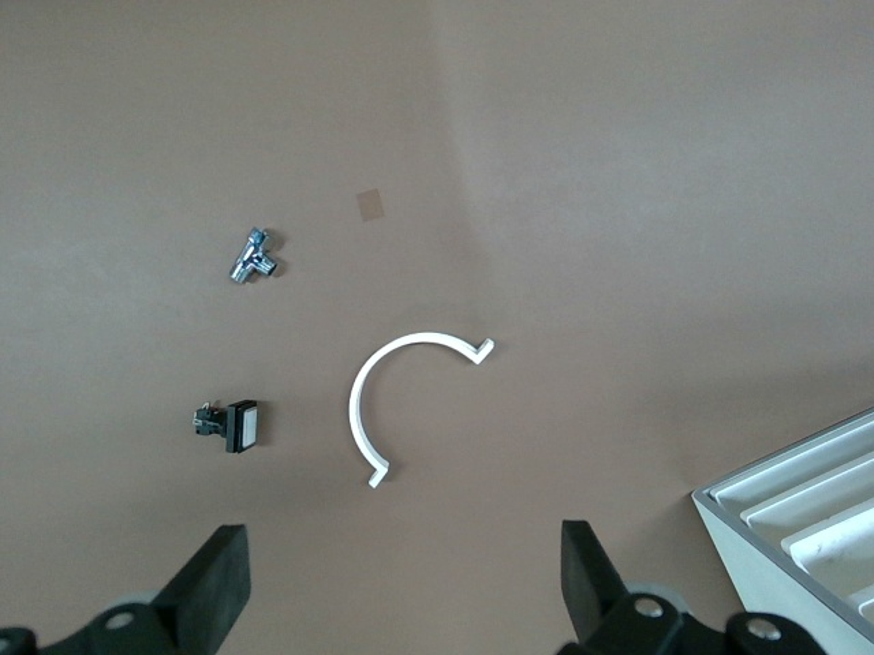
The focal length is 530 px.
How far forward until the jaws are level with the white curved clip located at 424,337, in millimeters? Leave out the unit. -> 398
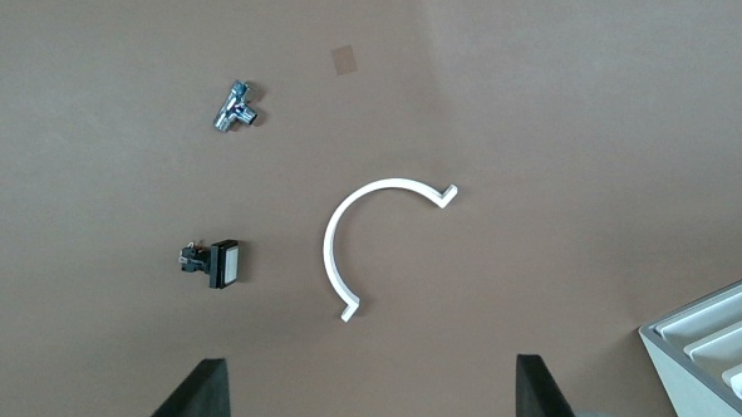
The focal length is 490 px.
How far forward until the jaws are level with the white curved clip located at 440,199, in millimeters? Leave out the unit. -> 382
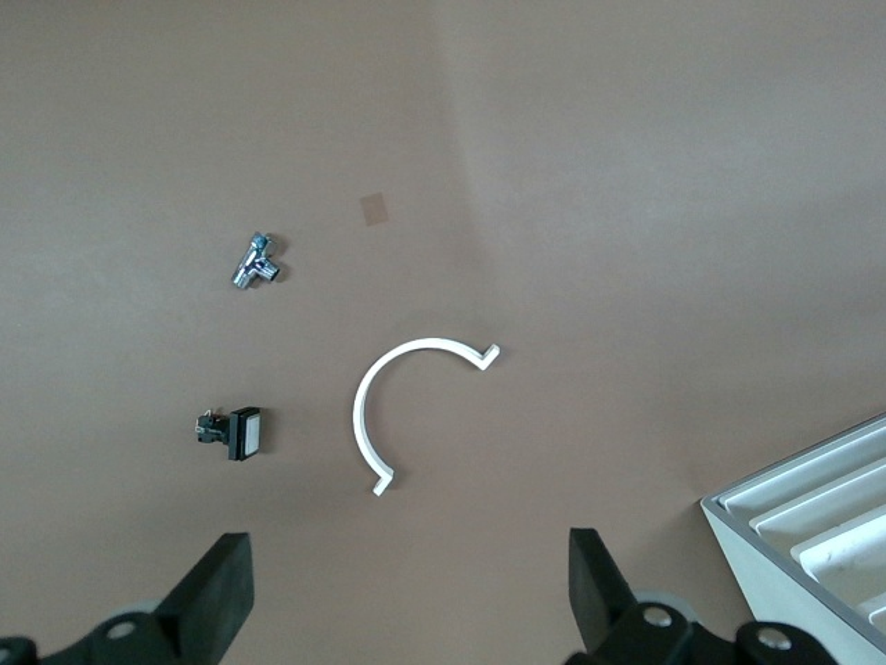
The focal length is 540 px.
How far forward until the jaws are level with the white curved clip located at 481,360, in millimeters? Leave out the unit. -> 386
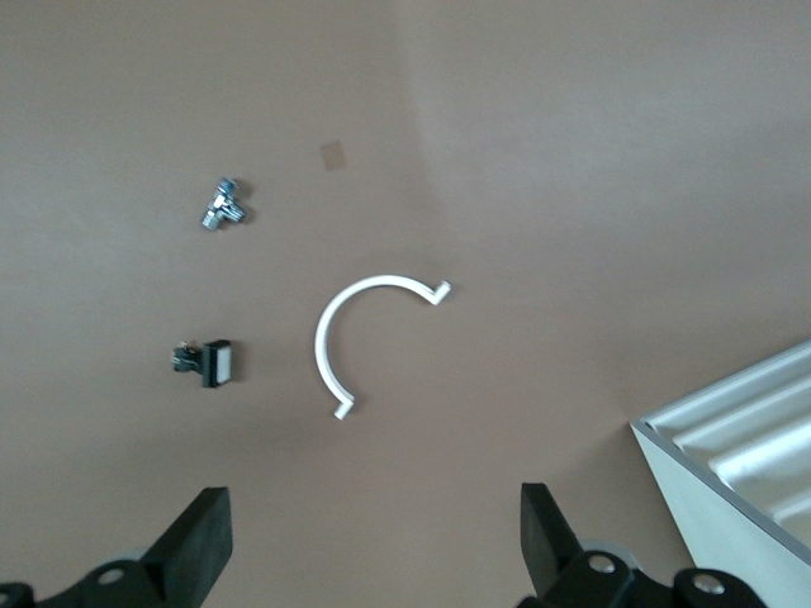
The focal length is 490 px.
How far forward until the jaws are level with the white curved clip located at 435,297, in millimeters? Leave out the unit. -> 389
